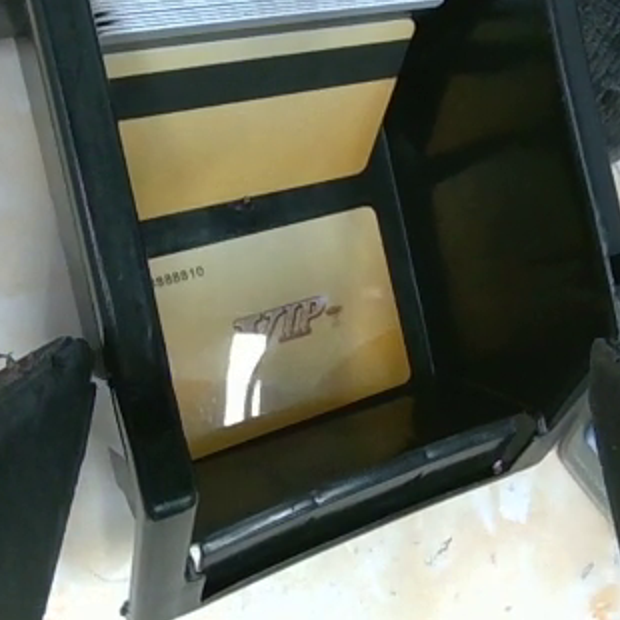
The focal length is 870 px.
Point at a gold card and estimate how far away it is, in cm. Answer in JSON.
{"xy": [279, 317], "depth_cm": 23.9}
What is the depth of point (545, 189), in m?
0.206
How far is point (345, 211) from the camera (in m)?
0.251
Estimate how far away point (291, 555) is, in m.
0.201
